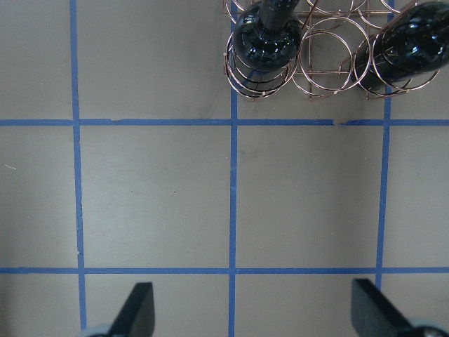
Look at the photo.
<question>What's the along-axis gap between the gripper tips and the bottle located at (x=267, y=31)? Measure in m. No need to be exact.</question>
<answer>0.17m</answer>
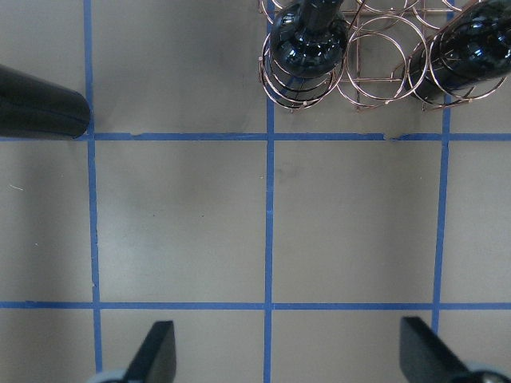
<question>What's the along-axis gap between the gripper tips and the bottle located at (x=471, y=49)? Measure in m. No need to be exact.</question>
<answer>0.20m</answer>
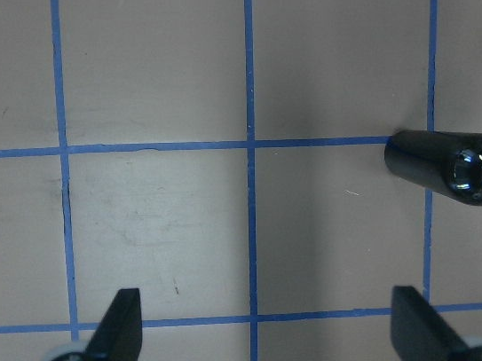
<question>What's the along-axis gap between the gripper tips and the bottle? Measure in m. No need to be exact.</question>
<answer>0.23m</answer>
